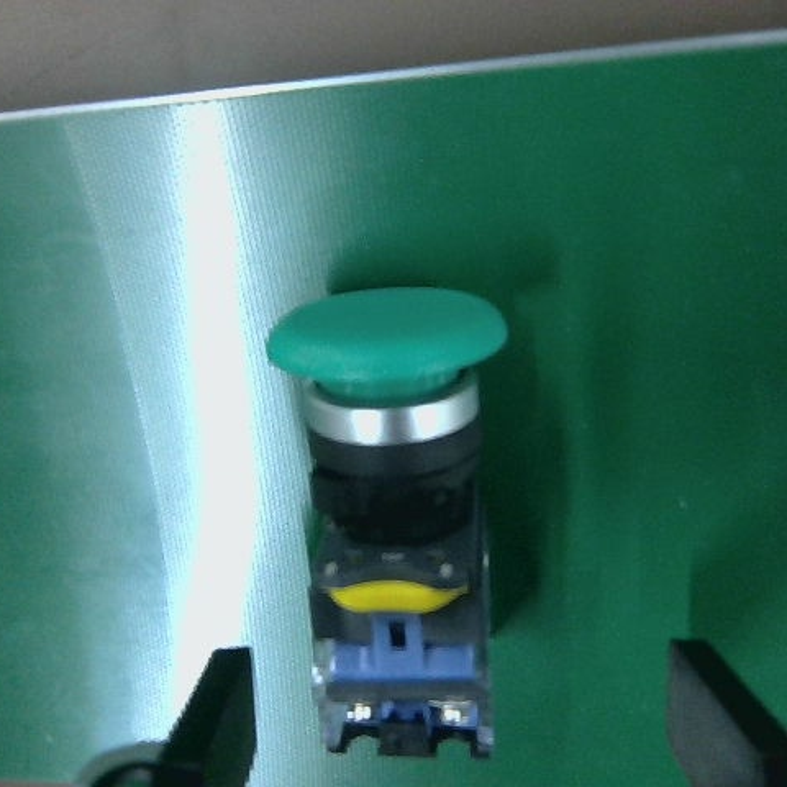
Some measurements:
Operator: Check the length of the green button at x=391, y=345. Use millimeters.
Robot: 38mm.
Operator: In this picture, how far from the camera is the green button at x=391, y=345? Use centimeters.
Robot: 11.7cm.
